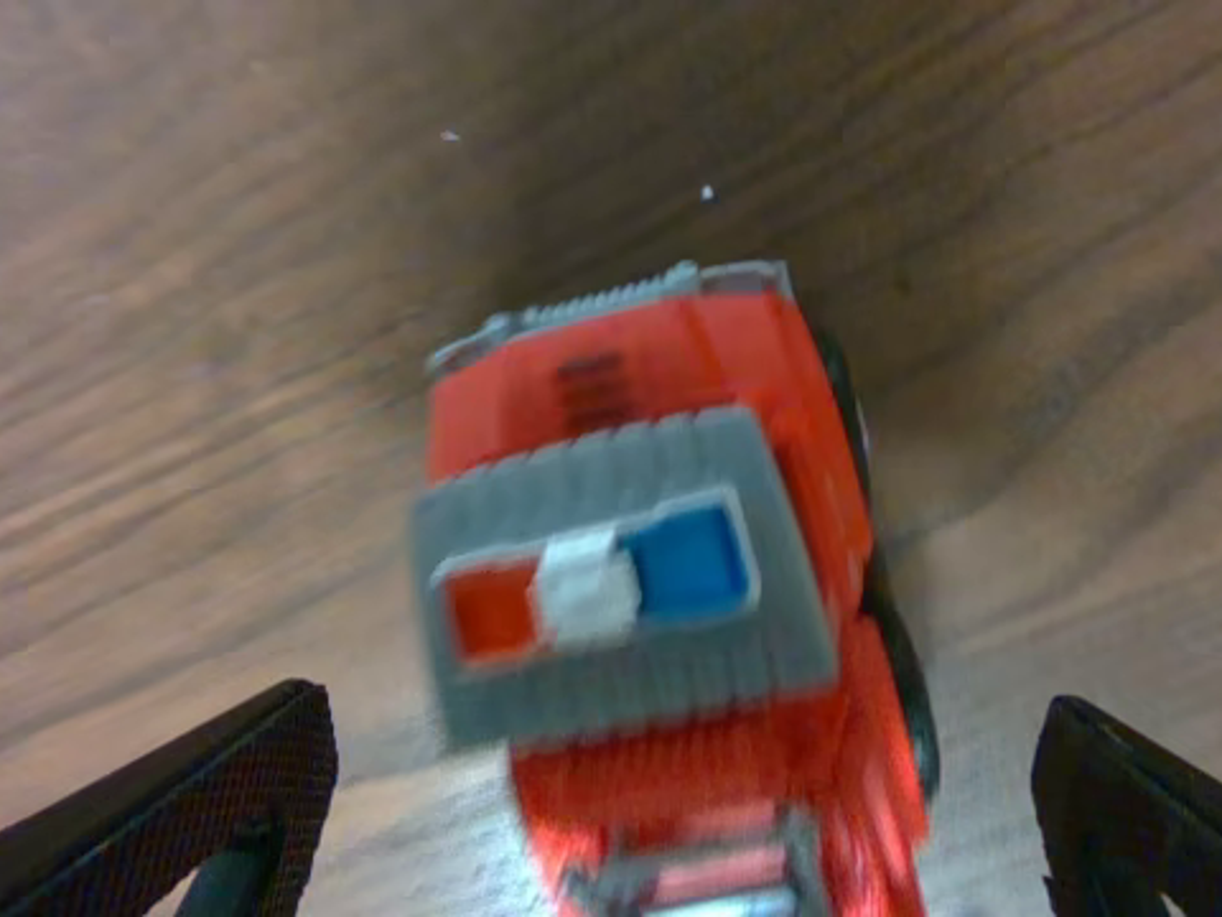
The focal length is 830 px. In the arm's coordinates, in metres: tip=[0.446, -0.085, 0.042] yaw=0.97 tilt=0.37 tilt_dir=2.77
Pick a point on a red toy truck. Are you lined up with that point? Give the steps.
Red toy truck: pixel (645, 599)
Where the gripper would land: (670, 758)
Gap right in the image ≈ -0.001 m
Gap up in the image ≈ 0.022 m
Image right, in the arm's axes = (cos(yaw), sin(yaw)) = (cos(0.97), sin(0.97)) = (0.565, 0.825)
Image up, in the arm's axes = (-sin(yaw), cos(yaw)) = (-0.825, 0.565)
Move = gap right · image right + gap up · image up = -0.001 · (0.565, 0.825) + 0.022 · (-0.825, 0.565) = (-0.019, 0.012) m
New position = tip + move = (0.446, -0.085) + (-0.019, 0.012) = (0.427, -0.073) m
Distance to move = √((-0.019)² + 0.012²) = 0.022 m
Lined up (within 0.02 m)? 0.022 ≥ 0.02, so no
